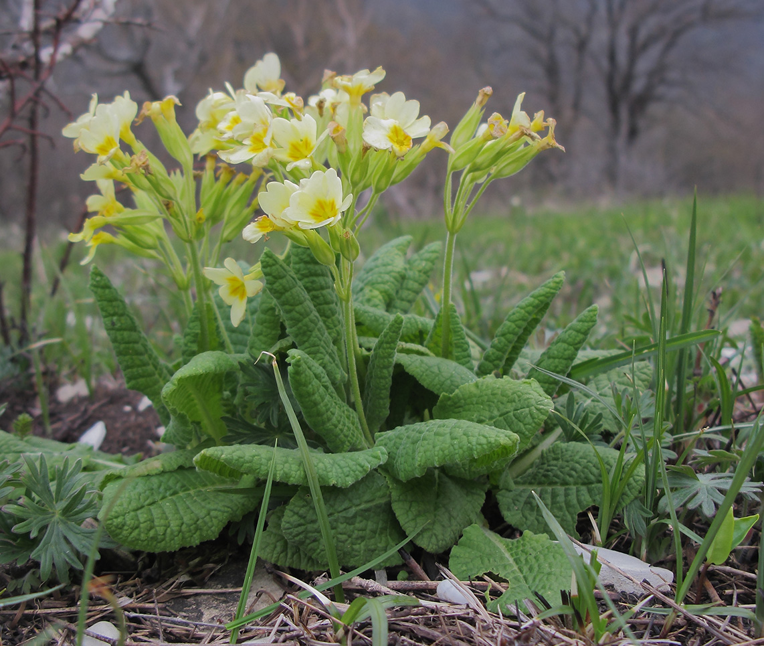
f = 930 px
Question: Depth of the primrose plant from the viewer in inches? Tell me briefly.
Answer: Close to 13.1 in.

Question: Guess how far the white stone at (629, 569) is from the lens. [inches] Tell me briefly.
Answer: About 11.5 in from the camera.

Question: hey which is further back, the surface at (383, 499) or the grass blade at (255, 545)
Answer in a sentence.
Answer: The farther one is the surface at (383, 499).

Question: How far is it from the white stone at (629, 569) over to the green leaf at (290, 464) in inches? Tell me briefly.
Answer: Around 4.4 in.

